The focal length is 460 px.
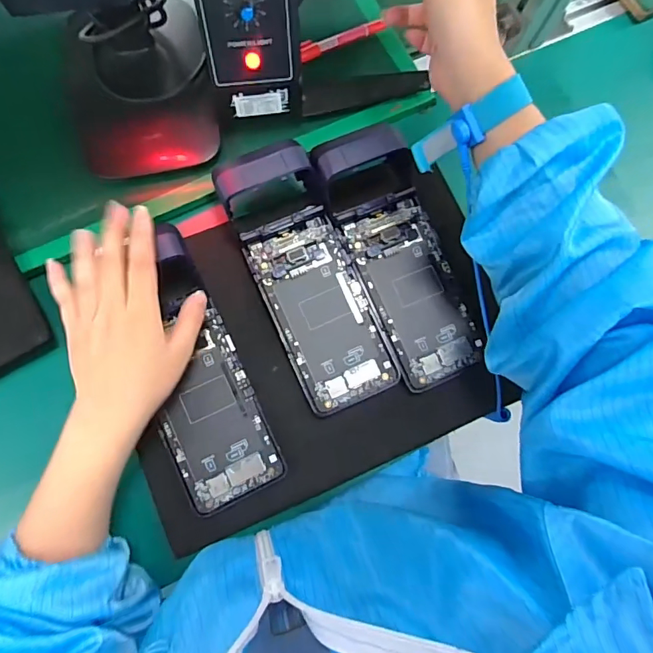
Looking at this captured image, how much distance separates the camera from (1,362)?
0.363 m

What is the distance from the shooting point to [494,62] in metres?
0.291

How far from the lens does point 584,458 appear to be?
23.7 cm

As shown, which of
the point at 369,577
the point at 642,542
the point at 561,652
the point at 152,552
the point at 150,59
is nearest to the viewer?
the point at 561,652

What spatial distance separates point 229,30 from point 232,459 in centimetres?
32.2

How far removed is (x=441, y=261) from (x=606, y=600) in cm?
28.2

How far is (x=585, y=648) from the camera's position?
16.5 cm

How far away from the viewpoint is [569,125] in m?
0.275

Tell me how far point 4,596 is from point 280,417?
0.671 ft

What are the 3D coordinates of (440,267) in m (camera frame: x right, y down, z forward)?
(0.100, -0.052, 0.404)

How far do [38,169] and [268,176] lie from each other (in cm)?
20.4

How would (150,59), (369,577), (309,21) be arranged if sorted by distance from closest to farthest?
(369,577), (150,59), (309,21)

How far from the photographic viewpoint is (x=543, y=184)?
0.971 ft

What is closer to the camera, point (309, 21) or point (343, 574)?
point (343, 574)

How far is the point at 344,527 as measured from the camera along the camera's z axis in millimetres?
300

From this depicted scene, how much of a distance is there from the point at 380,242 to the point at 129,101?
9.78 inches

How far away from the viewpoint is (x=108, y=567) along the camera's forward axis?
0.978 feet

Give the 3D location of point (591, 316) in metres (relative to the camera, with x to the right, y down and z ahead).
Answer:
(0.154, -0.006, 0.266)

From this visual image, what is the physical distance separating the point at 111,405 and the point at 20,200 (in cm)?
21.9

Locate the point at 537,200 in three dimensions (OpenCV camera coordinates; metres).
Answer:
(0.138, -0.082, 0.299)

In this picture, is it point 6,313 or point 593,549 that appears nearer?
point 593,549

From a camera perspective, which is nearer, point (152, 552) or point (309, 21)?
point (152, 552)

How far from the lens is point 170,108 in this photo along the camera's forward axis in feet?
1.302
